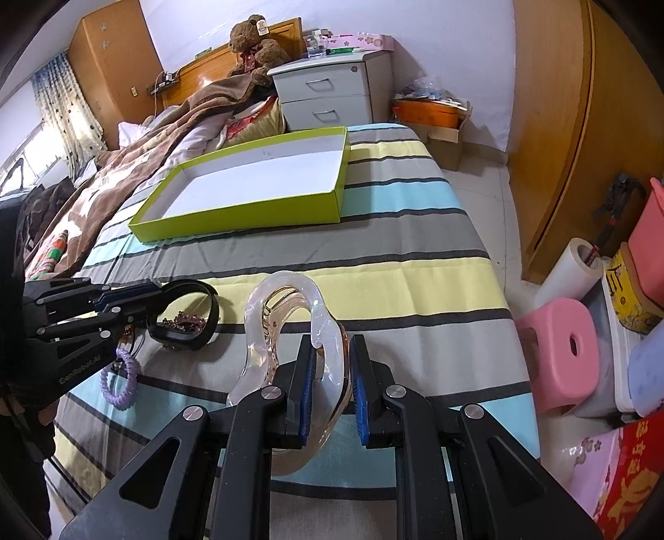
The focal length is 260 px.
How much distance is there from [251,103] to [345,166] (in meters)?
0.992

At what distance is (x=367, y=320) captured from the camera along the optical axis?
0.523 ft

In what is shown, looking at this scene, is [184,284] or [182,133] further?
[182,133]

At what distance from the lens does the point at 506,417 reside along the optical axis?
0.103 meters

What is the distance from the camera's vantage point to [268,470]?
0.162 ft

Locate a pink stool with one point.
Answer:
[565,349]

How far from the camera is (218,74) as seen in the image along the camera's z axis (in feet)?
3.851

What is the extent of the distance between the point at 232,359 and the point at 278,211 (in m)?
0.127

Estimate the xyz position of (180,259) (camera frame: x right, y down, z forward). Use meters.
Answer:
(-0.156, -0.021, 0.233)

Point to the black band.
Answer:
(195, 317)

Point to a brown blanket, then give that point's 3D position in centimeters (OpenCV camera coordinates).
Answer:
(137,166), at (-80.5, -47.1, 76.2)

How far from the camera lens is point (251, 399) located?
0.070 metres

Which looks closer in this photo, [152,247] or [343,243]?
[343,243]

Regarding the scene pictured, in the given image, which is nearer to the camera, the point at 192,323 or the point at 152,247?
the point at 192,323

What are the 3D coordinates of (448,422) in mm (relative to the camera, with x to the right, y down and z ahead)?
(36, 43, 62)

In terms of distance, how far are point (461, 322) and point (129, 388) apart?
256 mm

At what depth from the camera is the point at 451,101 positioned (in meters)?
0.861

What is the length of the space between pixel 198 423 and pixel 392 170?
0.273 metres

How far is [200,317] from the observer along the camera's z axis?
0.186 metres

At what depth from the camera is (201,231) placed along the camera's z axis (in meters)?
0.244

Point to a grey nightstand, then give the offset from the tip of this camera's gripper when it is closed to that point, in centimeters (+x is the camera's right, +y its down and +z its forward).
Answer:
(332,91), offset (0.8, -73.2, 63.4)
